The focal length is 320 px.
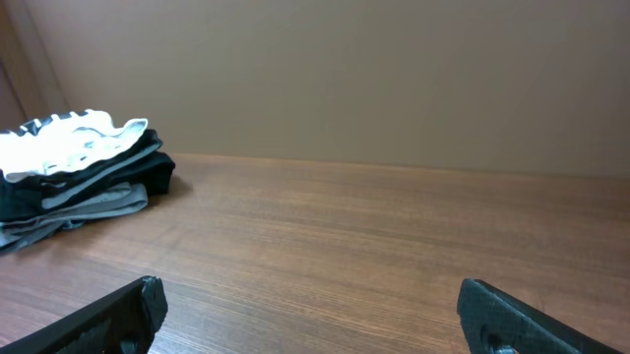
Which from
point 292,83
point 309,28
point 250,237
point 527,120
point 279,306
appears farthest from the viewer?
point 292,83

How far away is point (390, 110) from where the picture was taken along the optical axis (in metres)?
0.571

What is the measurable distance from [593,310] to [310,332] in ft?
0.857

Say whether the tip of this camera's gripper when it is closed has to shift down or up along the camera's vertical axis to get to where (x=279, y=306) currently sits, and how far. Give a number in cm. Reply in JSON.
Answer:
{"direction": "down", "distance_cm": 10.1}

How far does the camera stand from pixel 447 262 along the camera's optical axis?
0.367m

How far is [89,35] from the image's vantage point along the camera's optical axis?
2.498ft

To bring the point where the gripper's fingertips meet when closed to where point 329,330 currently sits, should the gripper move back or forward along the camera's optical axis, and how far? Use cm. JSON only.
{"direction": "forward", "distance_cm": 20.5}

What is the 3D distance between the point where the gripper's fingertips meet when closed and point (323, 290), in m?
0.267

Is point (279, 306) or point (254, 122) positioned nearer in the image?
point (279, 306)

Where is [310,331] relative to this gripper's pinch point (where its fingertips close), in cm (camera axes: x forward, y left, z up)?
(20.5, 0.1, -11.3)

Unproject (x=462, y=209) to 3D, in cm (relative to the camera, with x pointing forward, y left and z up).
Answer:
(45.9, -21.7, -4.9)

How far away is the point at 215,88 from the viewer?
27.23 inches

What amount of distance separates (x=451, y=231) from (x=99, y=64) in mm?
875

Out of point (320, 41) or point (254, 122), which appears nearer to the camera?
point (320, 41)

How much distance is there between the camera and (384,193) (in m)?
0.523

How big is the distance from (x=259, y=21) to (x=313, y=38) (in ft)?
0.365

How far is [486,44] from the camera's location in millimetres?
475

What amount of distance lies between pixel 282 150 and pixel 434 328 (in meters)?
0.486

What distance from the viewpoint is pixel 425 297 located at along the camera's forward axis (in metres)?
0.323

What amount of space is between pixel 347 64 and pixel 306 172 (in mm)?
214

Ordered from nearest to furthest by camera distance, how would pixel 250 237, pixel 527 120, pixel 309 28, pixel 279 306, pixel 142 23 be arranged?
pixel 279 306 < pixel 250 237 < pixel 527 120 < pixel 309 28 < pixel 142 23

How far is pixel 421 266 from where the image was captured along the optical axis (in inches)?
14.27

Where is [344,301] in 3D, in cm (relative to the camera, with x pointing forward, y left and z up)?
(32.9, -3.3, -13.0)

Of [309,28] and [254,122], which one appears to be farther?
[254,122]

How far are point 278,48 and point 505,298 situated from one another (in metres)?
0.598

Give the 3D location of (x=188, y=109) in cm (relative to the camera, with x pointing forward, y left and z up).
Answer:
(74.5, 28.9, 15.5)

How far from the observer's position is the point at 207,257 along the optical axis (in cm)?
41.8
